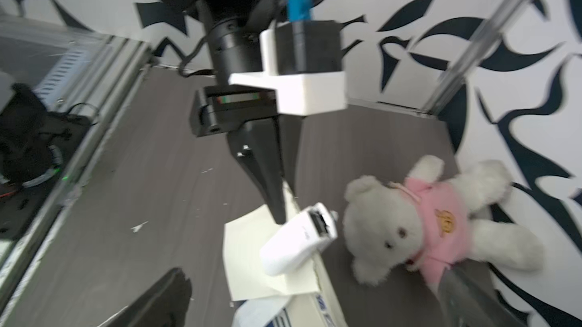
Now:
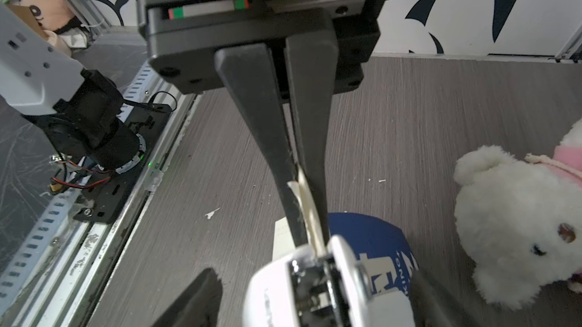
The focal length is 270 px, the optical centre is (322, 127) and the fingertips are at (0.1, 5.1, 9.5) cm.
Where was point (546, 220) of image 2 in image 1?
[393, 225]
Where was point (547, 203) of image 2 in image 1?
[395, 214]
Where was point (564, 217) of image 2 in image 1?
[402, 223]
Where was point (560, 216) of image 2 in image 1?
[400, 223]
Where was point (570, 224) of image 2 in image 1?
[404, 228]
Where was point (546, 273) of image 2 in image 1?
[392, 259]
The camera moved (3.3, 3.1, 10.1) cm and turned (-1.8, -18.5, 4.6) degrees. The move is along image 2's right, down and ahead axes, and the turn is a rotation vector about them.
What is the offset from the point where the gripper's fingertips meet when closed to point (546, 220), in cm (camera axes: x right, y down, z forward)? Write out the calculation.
Match in image 1: (393, 225)
Lens distortion: small
Without the rotation = (393, 225) rotated by (1.8, 18.5, -4.6) degrees = (506, 220)
Parallax in x = 506 − 546 = -40 px
Pixels from centre = 506 − 322 = 184 px
Depth = (focal length × move right − pixels from centre × move ahead) ÷ parallax = (270 × 3.3 − 184 × 10.1) ÷ (-40) = (891 − 1858.4) ÷ (-40) = -967.4 ÷ (-40) = 24.2 cm
Right of the camera ≈ 20.1 cm
Down from the camera ≈ 7.8 cm
Offset = (right, down, depth) − fingertips = (20.1, 7.8, 24.2) − (0.1, 5.1, 9.5) = (20.0, 2.7, 14.7) cm
Between the fingers? no
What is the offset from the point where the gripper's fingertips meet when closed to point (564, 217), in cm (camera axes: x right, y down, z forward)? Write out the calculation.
Match in image 1: (402, 223)
Lens distortion: small
Without the rotation = (402, 223) rotated by (1.8, 18.5, -4.6) degrees = (518, 218)
Parallax in x = 518 − 564 = -46 px
Pixels from centre = 518 − 322 = 196 px
Depth = (focal length × move right − pixels from centre × move ahead) ÷ parallax = (270 × 3.3 − 196 × 10.1) ÷ (-46) = (891 − 1979.6) ÷ (-46) = -1088.6 ÷ (-46) = 23.7 cm
Right of the camera ≈ 21.3 cm
Down from the camera ≈ 7.4 cm
Offset = (right, down, depth) − fingertips = (21.3, 7.4, 23.7) − (0.1, 5.1, 9.5) = (21.2, 2.3, 14.2) cm
Between the fingers? no
